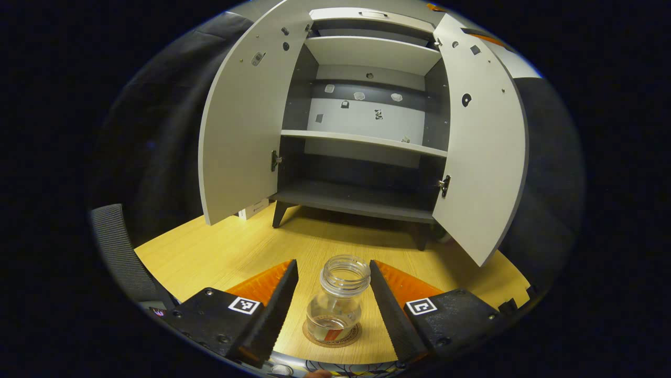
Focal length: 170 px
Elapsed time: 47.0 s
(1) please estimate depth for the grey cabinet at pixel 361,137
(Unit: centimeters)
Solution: 37.6
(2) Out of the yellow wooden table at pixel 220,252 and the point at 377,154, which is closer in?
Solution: yellow wooden table at pixel 220,252
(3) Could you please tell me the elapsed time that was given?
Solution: The elapsed time given is 47.0 s.
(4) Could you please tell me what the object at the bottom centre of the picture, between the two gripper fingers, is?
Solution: It is a clear, open jar with a threaded neck.
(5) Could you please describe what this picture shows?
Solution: A wide-angle view shows a gripper with two orange and black fingers around a clear open jar on a light wooden surface, with an open white and dark grey cabinet behind it.
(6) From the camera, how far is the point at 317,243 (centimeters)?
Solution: 48.1
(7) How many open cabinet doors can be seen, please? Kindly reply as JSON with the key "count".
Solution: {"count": 2}
